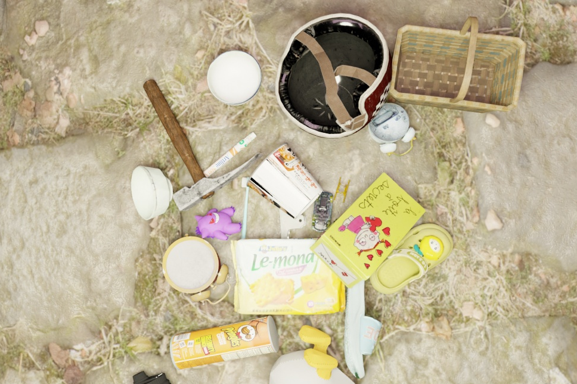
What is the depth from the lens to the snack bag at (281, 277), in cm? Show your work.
Opposite edges: (234, 288), (345, 288)
Real size across the line of sight ≈ 23.2 cm
Size in pixels = 345 - 234 = 111 px
Focal length ≈ 550 px
Distance = focal length × real size / size in pixels = 550 × 23.2 / 111 = 115.0 cm
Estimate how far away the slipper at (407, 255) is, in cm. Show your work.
Opposite edges: (379, 292), (444, 228)
Real size across the line of sight ≈ 18.7 cm
Size in pixels = √((444 - 379)² + (292 - 228)²) = 91 px
Distance = focal length × real size / size in pixels = 550 × 18.7 / 91 = 113.0 cm
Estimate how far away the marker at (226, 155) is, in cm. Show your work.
Opposite edges: (204, 175), (255, 133)
Real size across the line of sight ≈ 14.5 cm
Size in pixels = √((255 - 204)² + (175 - 133)²) = 66 px
Distance = focal length × real size / size in pixels = 550 × 14.5 / 66 = 120.8 cm
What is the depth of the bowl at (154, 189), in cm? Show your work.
Opposite edges: (147, 166), (147, 220)
Real size across the line of sight ≈ 11.7 cm
Size in pixels = 220 - 166 = 54 px
Distance = focal length × real size / size in pixels = 550 × 11.7 / 54 = 119.2 cm
